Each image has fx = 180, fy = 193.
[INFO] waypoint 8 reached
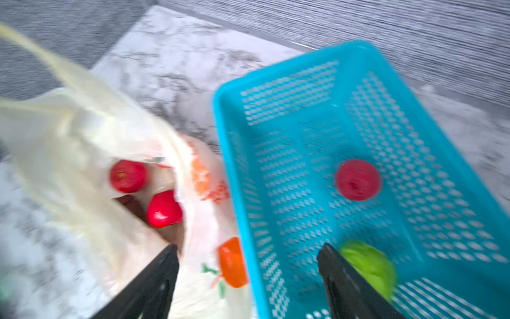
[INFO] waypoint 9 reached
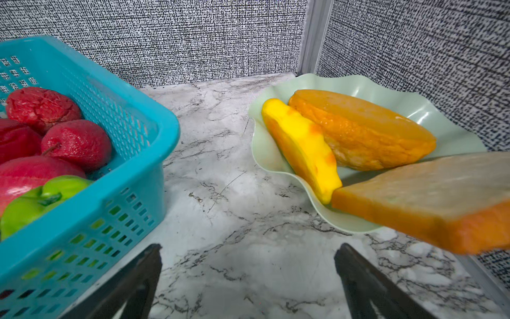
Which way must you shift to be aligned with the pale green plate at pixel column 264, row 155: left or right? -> right
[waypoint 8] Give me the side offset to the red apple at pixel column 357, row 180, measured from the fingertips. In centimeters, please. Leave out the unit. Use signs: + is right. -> +16
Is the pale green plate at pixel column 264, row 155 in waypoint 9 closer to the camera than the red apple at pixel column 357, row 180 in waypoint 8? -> Yep.
